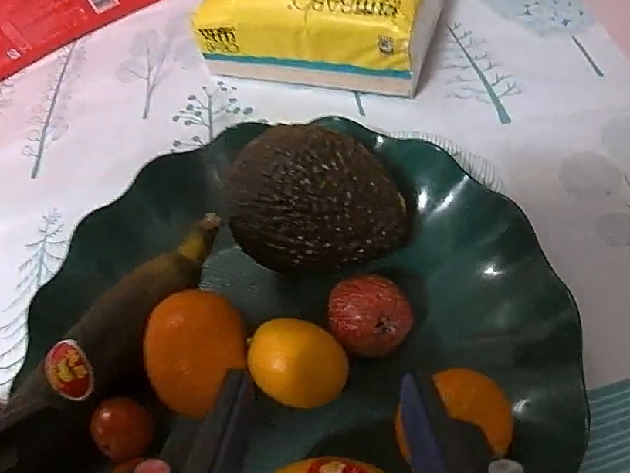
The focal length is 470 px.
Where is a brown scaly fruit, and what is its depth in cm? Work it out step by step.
Pixel: (317, 206)
Edges: (235, 241), (382, 160)
Size in the image = sqrt((382 - 235)^2 + (241 - 160)^2) = 168 px
Physical size: about 6.3 cm
Depth = focal length * physical size / size in the image = 470 * 6.3 / 168 = 17.6 cm
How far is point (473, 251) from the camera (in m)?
0.185
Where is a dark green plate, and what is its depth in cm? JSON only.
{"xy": [541, 268], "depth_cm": 17.0}
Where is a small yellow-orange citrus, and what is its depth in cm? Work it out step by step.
Pixel: (298, 362)
Edges: (249, 340), (343, 387)
Size in the image = sqrt((343 - 249)^2 + (387 - 340)^2) = 105 px
Physical size: about 3.6 cm
Depth = focal length * physical size / size in the image = 470 * 3.6 / 105 = 16.1 cm
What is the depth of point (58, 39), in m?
0.336
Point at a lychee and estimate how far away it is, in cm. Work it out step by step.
Pixel: (371, 316)
Edges: (340, 281), (397, 348)
Size in the image = sqrt((397 - 340)^2 + (348 - 281)^2) = 88 px
Physical size: about 3.2 cm
Depth = focal length * physical size / size in the image = 470 * 3.2 / 88 = 17.1 cm
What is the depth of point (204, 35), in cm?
25.2
